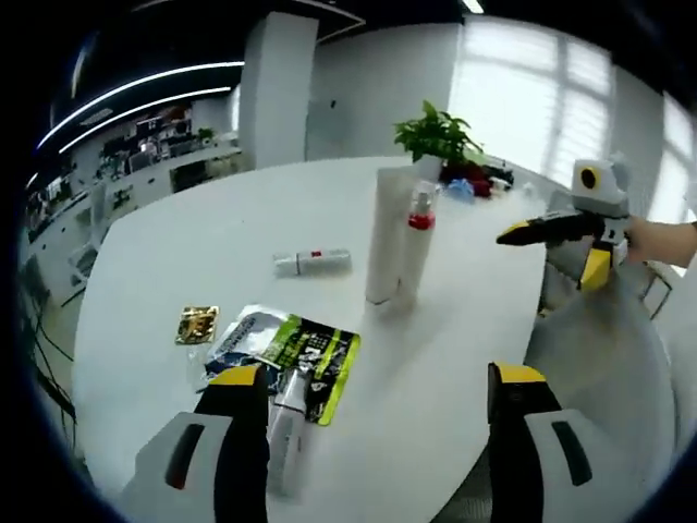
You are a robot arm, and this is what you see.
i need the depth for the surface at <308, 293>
31.8 centimetres
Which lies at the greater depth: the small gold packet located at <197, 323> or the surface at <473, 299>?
The surface at <473, 299>
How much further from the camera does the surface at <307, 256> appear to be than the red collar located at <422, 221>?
9.2 centimetres
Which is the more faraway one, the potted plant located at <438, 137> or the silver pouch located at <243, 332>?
The potted plant
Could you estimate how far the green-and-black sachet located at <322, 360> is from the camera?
23.3 centimetres
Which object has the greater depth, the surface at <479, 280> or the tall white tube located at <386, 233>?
The surface at <479, 280>
